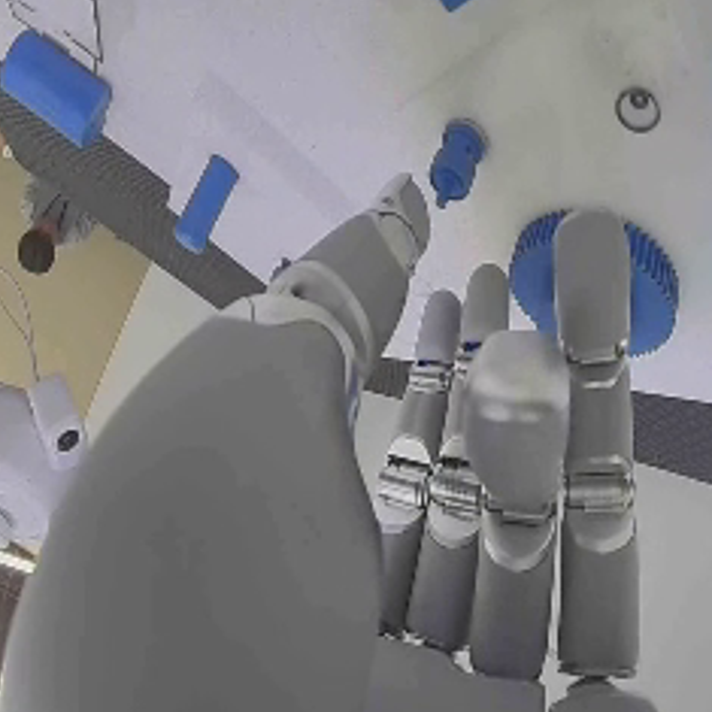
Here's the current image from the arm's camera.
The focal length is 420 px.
Which is the far one, the spot at pixel 665,231 or the spot at pixel 259,137? The spot at pixel 259,137
what is distance of the spot at pixel 668,555 to the camera
(in mm) Around 675 mm
Looking at this photo, what's the depth of the spot at pixel 546,113, in mm? Around 96 mm
